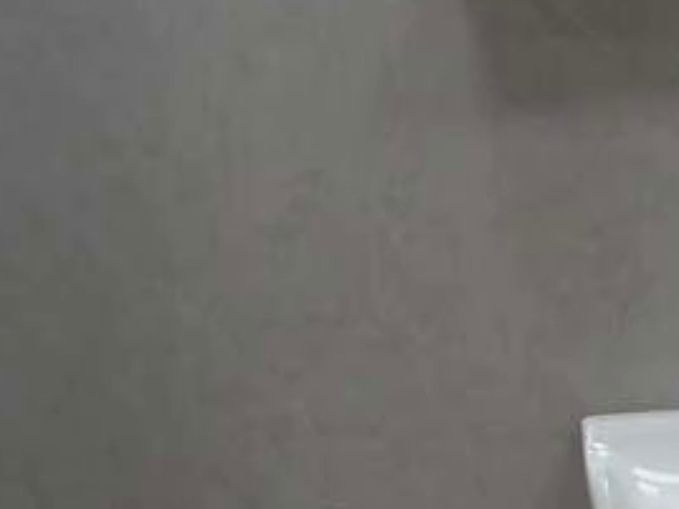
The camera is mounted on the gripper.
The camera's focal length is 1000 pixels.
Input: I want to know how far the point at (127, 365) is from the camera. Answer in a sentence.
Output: The point at (127, 365) lies at roughly 0.796 m from the camera.
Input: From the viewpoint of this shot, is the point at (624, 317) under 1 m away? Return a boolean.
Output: true
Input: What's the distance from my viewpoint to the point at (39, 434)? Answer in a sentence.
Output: From the look of it, the point at (39, 434) is 0.816 m from the camera.
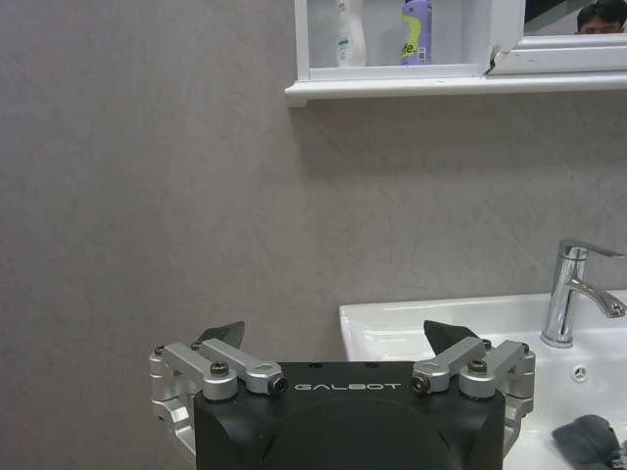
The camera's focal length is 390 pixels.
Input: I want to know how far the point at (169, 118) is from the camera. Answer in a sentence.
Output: The point at (169, 118) lies at roughly 0.651 m from the camera.
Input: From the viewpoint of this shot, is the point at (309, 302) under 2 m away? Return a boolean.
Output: true
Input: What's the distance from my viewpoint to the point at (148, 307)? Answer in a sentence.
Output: From the look of it, the point at (148, 307) is 0.720 m from the camera.
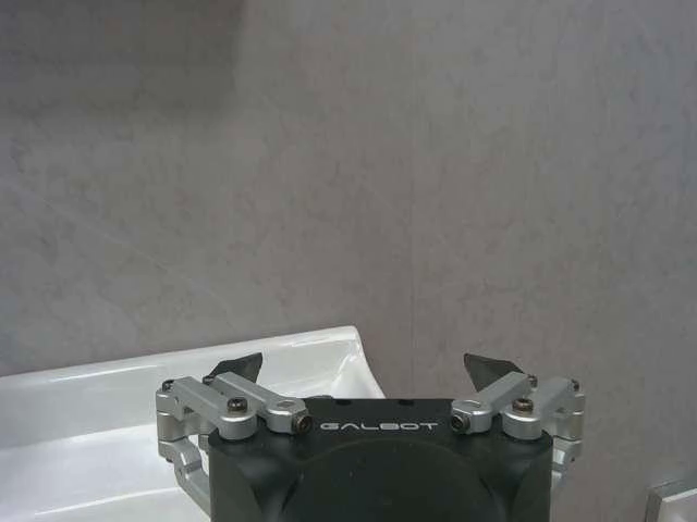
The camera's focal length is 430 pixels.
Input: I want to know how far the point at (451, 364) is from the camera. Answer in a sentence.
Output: The point at (451, 364) lies at roughly 0.567 m from the camera.
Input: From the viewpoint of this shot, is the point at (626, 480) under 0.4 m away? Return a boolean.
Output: false
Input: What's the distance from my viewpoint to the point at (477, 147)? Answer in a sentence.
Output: From the look of it, the point at (477, 147) is 0.489 m from the camera.
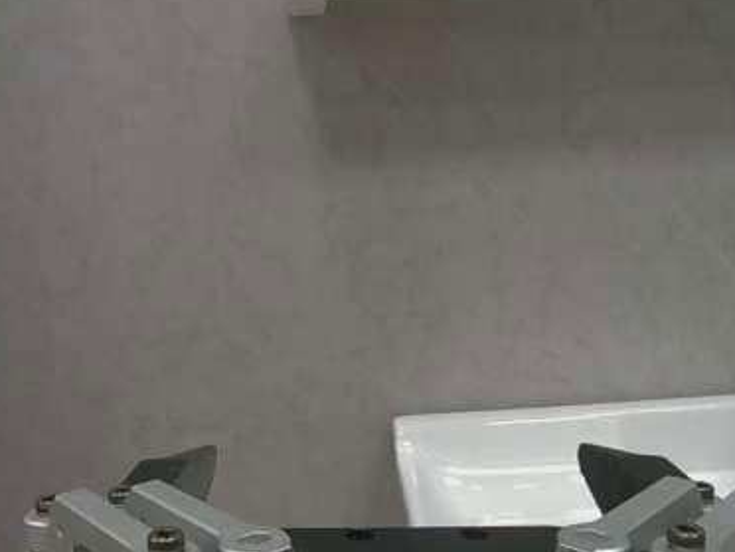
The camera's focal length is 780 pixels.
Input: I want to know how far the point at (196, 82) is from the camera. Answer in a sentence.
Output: The point at (196, 82) lies at roughly 0.660 m from the camera.
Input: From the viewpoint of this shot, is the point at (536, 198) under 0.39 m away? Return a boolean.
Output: false
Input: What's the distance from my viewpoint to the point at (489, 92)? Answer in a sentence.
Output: From the look of it, the point at (489, 92) is 0.677 m from the camera.
